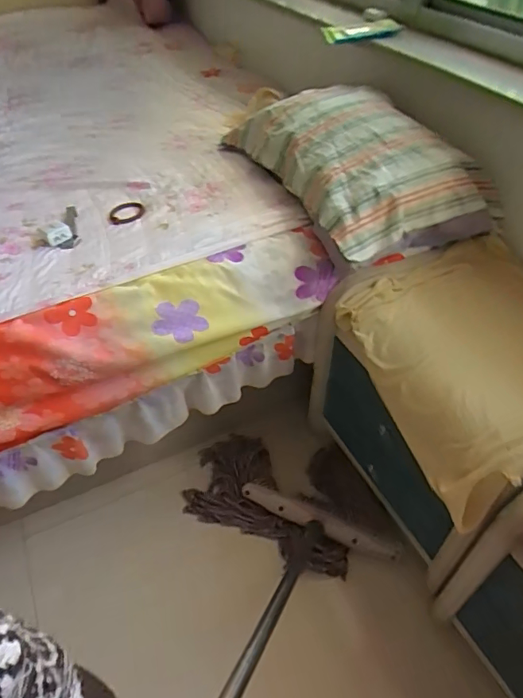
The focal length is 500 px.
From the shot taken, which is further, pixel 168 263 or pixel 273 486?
pixel 273 486

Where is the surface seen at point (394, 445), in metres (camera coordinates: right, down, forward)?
(0.253, 0.183, 0.942)

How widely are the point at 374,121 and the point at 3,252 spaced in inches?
30.56

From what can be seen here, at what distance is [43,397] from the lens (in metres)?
0.813

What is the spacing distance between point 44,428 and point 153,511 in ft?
1.266

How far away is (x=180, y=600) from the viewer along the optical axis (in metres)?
1.030

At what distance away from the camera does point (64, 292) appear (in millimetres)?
861

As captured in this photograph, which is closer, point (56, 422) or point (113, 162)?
point (56, 422)

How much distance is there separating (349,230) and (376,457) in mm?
451

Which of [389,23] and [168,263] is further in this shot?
[389,23]

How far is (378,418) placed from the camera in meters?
0.946

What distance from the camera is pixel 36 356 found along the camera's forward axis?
2.564 ft

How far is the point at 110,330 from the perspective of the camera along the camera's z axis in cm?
82.0

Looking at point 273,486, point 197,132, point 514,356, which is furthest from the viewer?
point 197,132

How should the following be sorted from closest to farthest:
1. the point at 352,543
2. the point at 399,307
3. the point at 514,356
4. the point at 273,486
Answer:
the point at 514,356 → the point at 399,307 → the point at 352,543 → the point at 273,486

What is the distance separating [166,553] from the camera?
107.8 centimetres

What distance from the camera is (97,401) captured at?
854mm

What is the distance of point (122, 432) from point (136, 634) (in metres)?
0.416

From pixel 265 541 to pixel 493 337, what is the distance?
62.4 centimetres

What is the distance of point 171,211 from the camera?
3.426 feet

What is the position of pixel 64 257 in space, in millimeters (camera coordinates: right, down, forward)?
(-386, -178, 973)

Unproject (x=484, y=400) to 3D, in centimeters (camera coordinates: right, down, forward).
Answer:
(34.2, 7.9, 76.2)

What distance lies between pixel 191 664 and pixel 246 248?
801 mm
